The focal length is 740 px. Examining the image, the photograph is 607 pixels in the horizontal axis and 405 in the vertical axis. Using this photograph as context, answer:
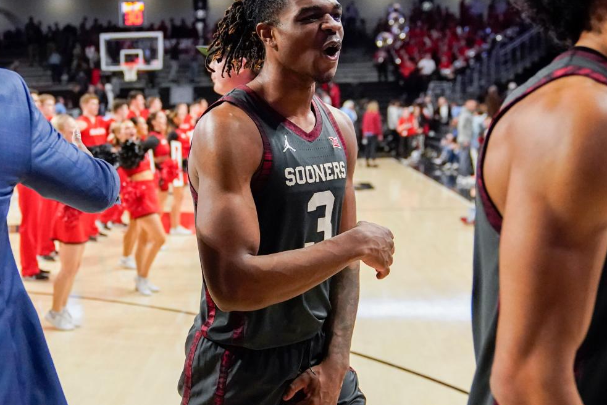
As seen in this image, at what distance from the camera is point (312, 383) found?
1958 mm

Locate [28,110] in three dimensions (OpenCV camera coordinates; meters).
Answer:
(-0.63, -0.21, 1.71)

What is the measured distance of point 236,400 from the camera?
1.91 meters

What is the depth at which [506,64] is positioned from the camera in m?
20.6

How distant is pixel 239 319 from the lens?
1.92 m

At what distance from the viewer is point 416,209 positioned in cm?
1061

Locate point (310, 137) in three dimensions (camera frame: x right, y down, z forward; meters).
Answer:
(0.02, -0.18, 2.01)

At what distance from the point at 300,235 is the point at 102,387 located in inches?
112

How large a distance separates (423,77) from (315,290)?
65.6ft

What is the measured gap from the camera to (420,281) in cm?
641

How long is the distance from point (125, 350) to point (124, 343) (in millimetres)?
144

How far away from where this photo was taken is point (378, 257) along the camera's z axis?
1.82 meters

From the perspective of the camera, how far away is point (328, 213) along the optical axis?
202 cm

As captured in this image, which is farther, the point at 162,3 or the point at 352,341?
the point at 162,3

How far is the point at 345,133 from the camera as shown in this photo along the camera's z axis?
2.22 metres

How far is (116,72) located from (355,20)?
807 centimetres

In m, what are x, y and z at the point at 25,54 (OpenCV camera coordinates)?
(-9.09, -4.85, 24.42)

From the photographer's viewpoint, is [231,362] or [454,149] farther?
[454,149]

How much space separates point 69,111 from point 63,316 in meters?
13.8

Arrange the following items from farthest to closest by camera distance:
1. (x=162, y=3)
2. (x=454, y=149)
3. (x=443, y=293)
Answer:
(x=162, y=3) → (x=454, y=149) → (x=443, y=293)

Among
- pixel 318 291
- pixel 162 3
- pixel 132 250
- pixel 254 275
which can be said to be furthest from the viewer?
pixel 162 3

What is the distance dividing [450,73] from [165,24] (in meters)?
9.76

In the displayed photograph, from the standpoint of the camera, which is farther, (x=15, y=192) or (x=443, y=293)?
(x=15, y=192)
